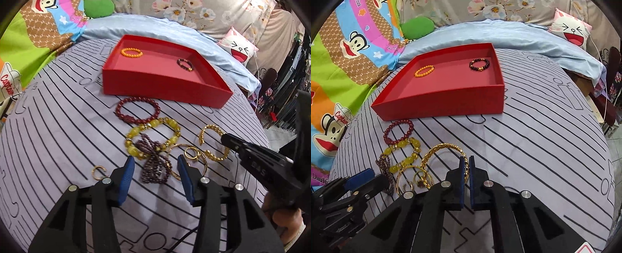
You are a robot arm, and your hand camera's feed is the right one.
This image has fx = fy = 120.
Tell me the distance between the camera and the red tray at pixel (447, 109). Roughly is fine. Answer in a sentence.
The depth of the red tray at pixel (447, 109) is 173 millimeters.
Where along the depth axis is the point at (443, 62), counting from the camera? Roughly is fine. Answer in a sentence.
The camera sees the point at (443, 62) at a depth of 329 millimeters.
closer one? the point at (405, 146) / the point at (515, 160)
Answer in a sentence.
Of the point at (515, 160) and the point at (405, 146), the one nearer the lens is the point at (515, 160).
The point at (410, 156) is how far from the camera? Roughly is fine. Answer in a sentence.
The distance from the camera to the point at (410, 156) is 155 millimeters.
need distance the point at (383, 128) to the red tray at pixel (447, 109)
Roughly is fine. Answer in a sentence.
The direct distance between the point at (383, 128) and the red tray at pixel (447, 109) works out to 150 millimeters.
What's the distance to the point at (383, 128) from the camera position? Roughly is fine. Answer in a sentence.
Looking through the camera, the point at (383, 128) is about 208 millimeters away.
